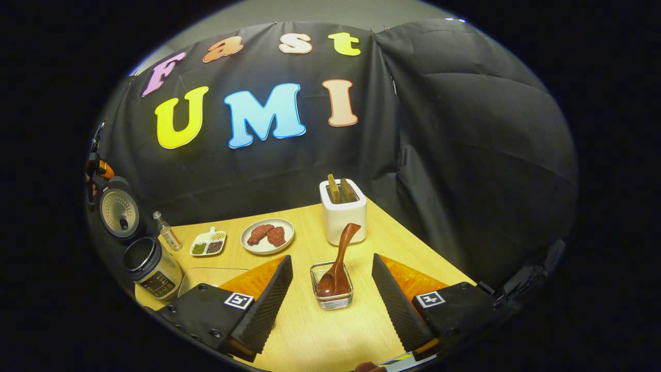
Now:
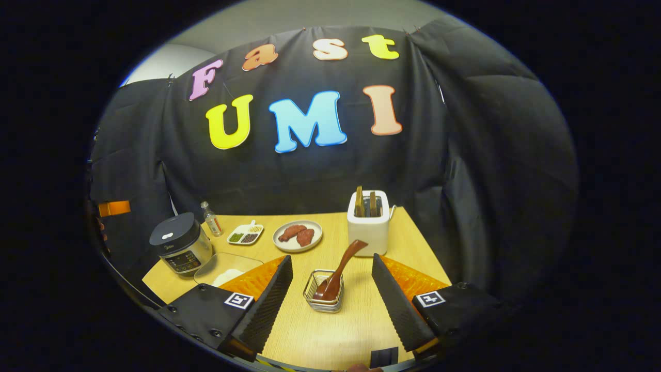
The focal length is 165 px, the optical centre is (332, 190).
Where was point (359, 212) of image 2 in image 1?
[337, 199]
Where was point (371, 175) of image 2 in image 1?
[328, 166]
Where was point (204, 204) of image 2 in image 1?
[157, 215]
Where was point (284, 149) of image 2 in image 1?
[239, 144]
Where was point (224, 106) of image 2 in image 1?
[175, 100]
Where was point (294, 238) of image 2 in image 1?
[265, 239]
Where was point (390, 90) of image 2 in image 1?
[348, 84]
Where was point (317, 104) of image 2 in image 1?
[277, 96]
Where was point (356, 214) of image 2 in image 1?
[334, 201]
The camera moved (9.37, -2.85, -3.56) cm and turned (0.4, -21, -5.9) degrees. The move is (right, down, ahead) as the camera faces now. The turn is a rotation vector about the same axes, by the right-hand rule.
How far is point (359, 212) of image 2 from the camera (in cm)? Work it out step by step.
In image 1: (337, 199)
Lens distortion: small
With the camera's turn undone = (337, 199) rotated by (-0.4, 21, 5.9) degrees = (400, 205)
Parallax in x = 400 - 359 = 41 px
Pixels from centre = 400 - 332 = 68 px
Depth = (focal length · move right - pixels from centre · move ahead) / parallax = (165 · 9.37 - 68 · (-3.56)) / 41 = (1546.05 - (-242.08)) / 41 = 1788.13 / 41 = 43.6 cm
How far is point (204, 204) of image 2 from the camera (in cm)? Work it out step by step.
In image 1: (157, 215)
Lens distortion: too large to triangulate
Estimated depth ≈ 57.8 cm
